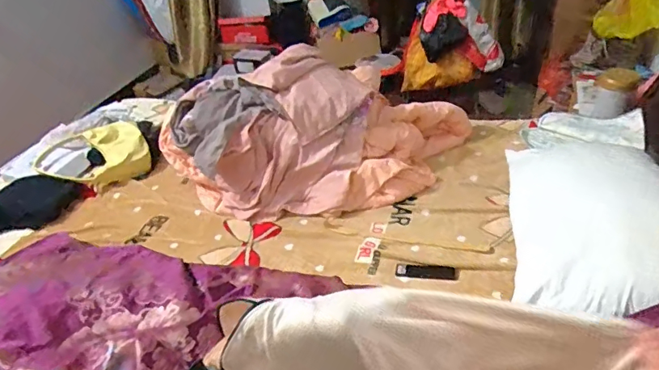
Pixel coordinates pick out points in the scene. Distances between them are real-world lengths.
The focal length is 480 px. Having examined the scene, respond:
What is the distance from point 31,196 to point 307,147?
999 mm

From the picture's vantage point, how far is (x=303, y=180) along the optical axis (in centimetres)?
145.4

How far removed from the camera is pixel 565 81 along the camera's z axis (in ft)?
7.094

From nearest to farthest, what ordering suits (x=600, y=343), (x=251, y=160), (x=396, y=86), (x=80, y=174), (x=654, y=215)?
(x=600, y=343), (x=654, y=215), (x=251, y=160), (x=80, y=174), (x=396, y=86)

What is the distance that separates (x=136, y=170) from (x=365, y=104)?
859 millimetres

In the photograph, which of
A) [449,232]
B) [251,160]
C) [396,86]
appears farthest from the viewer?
[396,86]

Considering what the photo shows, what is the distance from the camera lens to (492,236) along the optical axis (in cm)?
126.8

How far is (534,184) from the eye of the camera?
1.261 meters

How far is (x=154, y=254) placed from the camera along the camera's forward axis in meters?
1.274

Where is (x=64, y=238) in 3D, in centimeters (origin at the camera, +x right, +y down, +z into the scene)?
(-75.5, 15.3, 138.9)

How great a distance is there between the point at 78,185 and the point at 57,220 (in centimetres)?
15.7

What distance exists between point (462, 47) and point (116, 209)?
1726 mm

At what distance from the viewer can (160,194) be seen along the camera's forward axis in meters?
1.673

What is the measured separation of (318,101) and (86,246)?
0.776m

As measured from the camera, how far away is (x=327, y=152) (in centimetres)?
144.5

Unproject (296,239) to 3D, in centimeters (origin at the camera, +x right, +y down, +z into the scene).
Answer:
(-9.4, 15.5, 137.1)

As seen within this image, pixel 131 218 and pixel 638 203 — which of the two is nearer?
pixel 638 203

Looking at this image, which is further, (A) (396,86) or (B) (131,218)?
(A) (396,86)

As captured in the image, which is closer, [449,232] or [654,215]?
[654,215]

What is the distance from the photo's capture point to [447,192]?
141.2 cm

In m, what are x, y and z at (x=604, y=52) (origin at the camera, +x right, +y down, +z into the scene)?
(1.176, -0.569, 2.029)

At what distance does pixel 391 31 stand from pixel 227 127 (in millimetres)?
1738

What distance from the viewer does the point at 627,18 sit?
190.6 cm
